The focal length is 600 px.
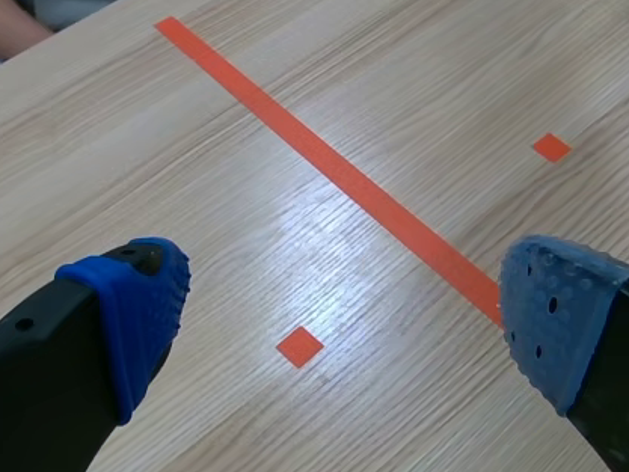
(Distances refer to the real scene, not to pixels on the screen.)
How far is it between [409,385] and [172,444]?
13.2 cm

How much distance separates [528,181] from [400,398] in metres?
0.170

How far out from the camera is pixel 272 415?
321 millimetres

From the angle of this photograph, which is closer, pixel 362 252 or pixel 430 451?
pixel 430 451

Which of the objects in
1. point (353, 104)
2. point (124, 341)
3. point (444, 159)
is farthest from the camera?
point (353, 104)

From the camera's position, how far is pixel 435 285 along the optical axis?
1.163ft

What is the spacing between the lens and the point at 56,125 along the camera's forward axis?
468 mm

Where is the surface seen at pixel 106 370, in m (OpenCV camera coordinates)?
(-0.036, 0.023, 0.102)

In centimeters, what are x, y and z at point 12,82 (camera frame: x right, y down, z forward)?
(-26.3, -13.4, 50.6)

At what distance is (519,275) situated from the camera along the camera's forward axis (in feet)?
0.401

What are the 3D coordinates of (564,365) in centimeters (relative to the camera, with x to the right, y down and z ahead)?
(4.5, 2.4, 10.8)

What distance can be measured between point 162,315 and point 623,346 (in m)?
0.081

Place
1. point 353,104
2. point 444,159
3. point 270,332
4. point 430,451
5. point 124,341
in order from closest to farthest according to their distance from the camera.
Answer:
1. point 124,341
2. point 430,451
3. point 270,332
4. point 444,159
5. point 353,104

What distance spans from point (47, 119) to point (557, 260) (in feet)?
1.509

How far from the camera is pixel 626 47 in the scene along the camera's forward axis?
45.0 cm

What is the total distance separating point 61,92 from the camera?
0.490 m

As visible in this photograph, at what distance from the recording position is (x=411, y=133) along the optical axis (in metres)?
0.424

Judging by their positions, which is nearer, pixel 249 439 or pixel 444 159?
pixel 249 439

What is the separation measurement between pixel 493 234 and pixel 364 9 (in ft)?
0.812

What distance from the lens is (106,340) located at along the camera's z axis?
3.94 inches

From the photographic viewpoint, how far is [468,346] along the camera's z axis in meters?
0.331

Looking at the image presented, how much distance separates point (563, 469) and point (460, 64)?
0.981ft

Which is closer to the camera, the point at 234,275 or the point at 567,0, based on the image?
the point at 234,275
